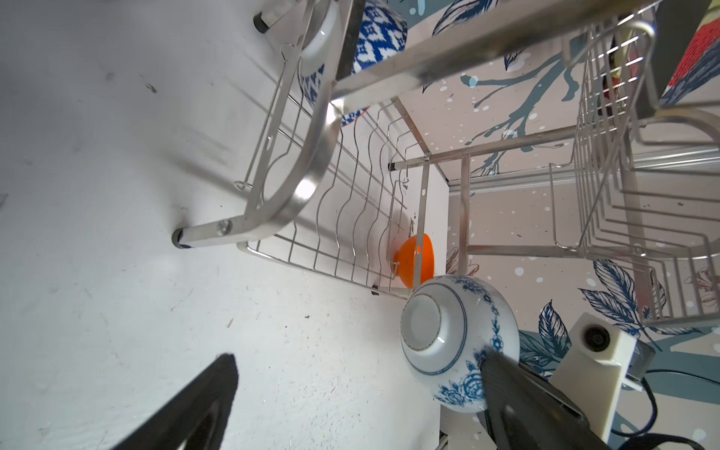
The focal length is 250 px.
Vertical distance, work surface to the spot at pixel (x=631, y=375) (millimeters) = 295
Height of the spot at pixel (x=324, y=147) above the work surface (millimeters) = 150
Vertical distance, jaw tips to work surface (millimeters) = 179
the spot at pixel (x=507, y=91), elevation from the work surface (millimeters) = 200
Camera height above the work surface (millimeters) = 235
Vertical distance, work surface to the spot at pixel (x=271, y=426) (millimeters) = 0
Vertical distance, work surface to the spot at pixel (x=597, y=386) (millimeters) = 272
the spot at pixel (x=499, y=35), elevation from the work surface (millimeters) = 228
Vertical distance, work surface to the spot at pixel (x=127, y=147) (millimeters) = 0
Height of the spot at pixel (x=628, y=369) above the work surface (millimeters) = 293
